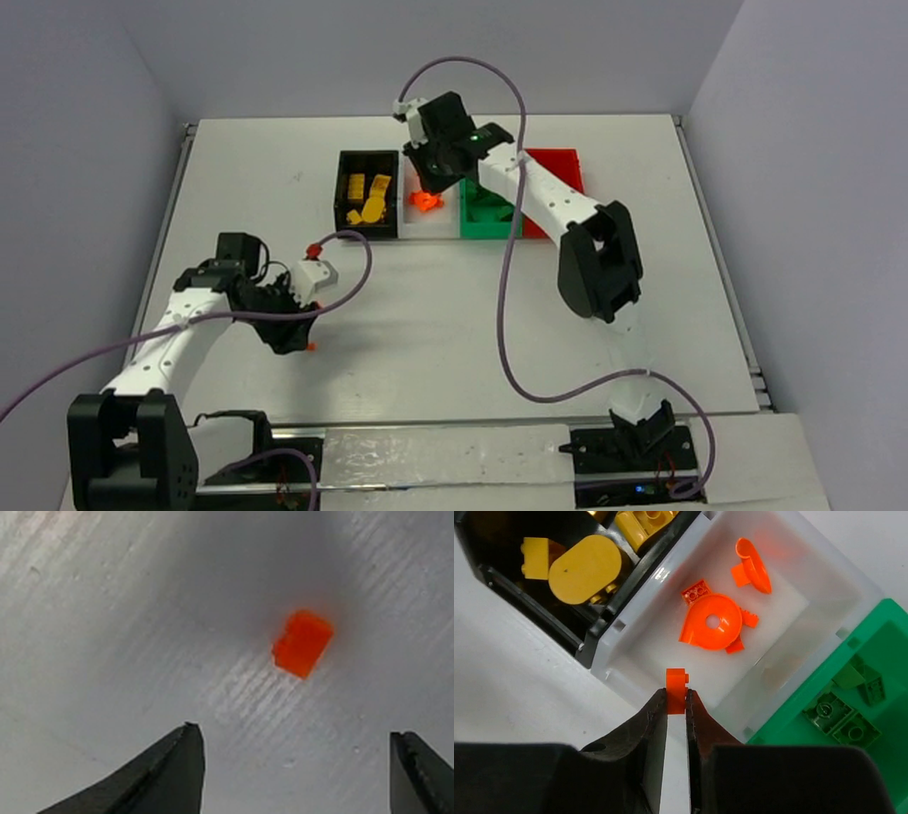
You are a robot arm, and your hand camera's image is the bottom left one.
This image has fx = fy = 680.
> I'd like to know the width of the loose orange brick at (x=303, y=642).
1.3 cm
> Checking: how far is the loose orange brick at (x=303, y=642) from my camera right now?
18.5 cm
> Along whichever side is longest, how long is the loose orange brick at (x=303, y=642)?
1.9 cm
